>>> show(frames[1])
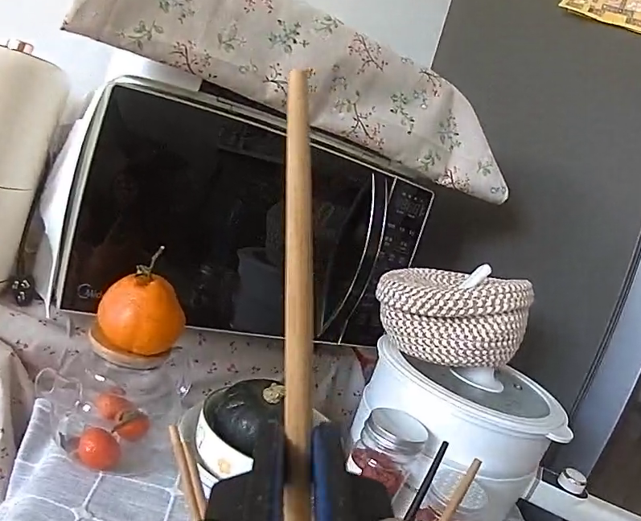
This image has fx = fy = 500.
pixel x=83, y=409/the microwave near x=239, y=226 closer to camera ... pixel x=83, y=409
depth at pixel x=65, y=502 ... 35.2cm
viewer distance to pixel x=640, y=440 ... 69.5cm
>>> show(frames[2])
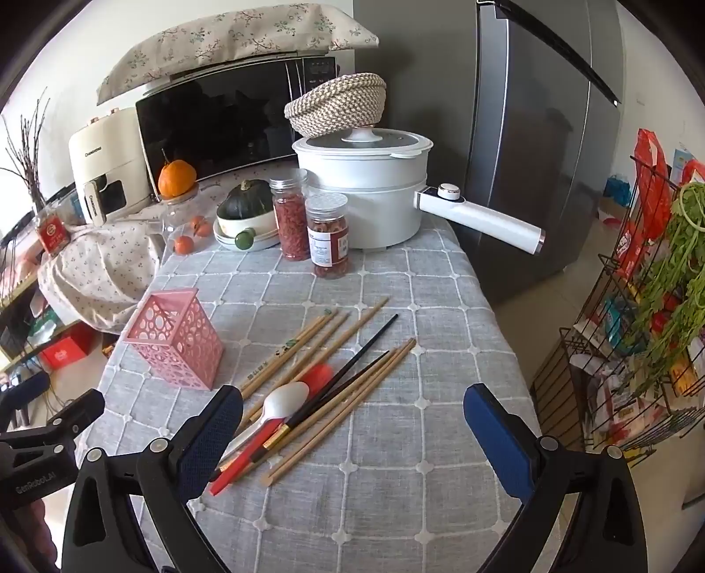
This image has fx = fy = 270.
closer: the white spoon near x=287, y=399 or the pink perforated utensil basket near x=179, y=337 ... the pink perforated utensil basket
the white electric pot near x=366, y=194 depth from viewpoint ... 36.7cm
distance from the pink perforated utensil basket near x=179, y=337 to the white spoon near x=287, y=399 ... 12.6cm
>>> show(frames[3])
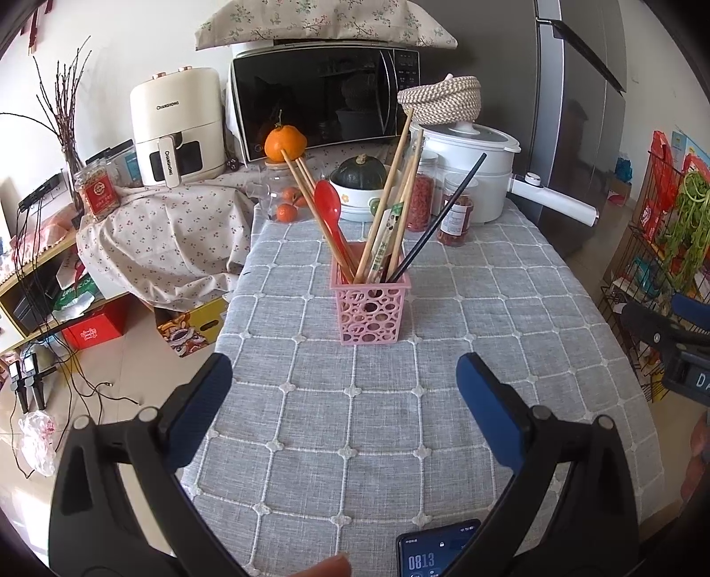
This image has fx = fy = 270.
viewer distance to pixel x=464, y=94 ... 37.1cm
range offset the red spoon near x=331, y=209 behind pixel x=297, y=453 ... 5.1cm
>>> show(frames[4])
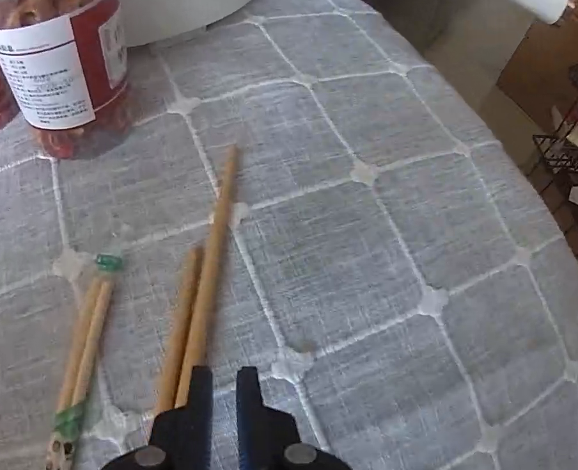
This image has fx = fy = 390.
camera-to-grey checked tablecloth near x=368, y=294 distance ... 16.7cm
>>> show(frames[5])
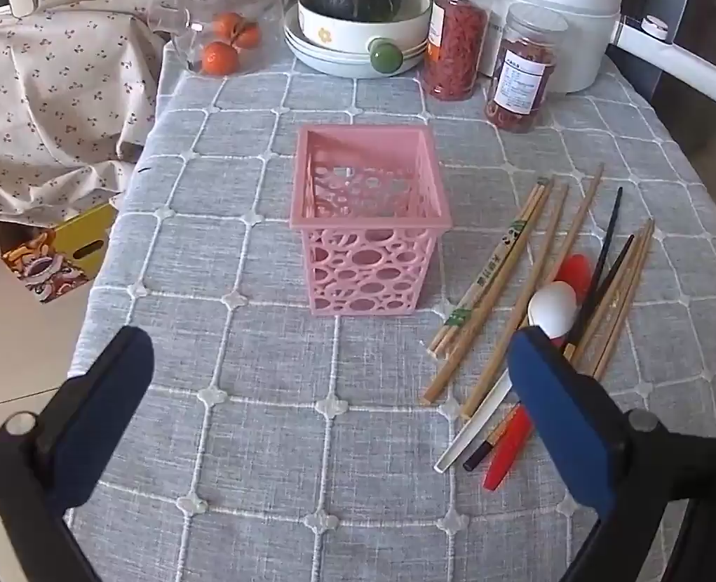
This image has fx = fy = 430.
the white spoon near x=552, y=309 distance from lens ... 27.0cm
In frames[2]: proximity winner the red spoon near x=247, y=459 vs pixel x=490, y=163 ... the red spoon near x=247, y=459
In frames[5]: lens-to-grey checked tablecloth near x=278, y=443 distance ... 23.8cm
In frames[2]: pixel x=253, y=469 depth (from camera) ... 21.8cm
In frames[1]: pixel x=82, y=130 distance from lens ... 46.2cm
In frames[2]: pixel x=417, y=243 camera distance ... 46.8cm
